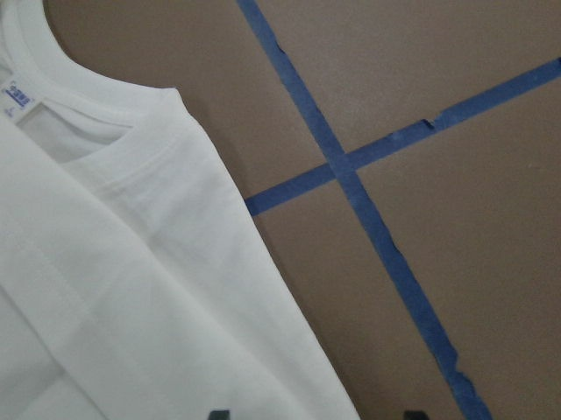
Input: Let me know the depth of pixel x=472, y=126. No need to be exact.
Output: approx. 197 mm
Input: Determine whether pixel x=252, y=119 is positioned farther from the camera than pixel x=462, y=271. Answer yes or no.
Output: yes
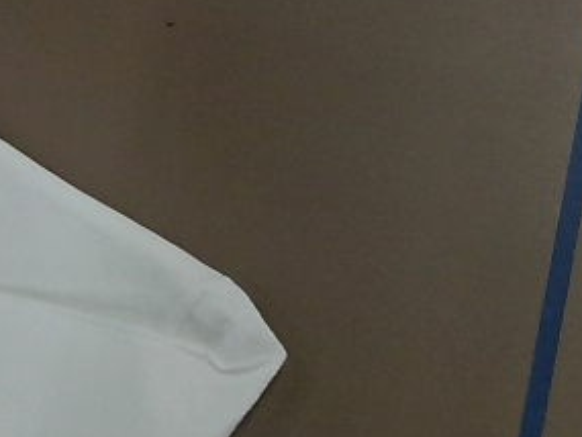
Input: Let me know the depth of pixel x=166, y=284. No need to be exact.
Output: approx. 448 mm
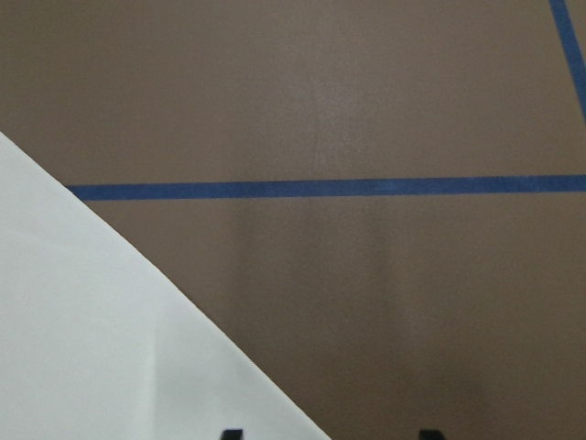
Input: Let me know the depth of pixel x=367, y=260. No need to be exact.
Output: approx. 216 mm
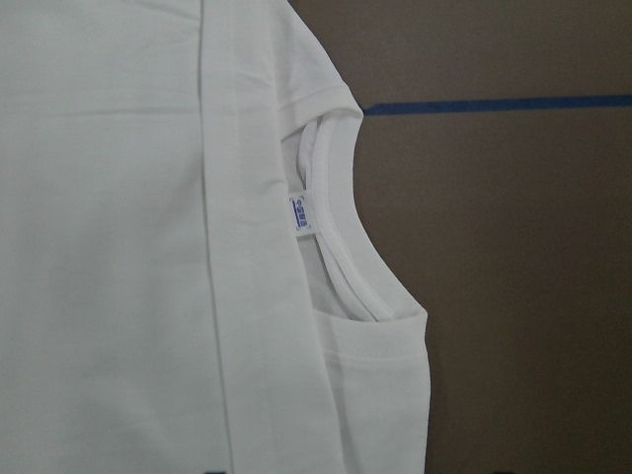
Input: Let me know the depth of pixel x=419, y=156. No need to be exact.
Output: approx. 319 mm
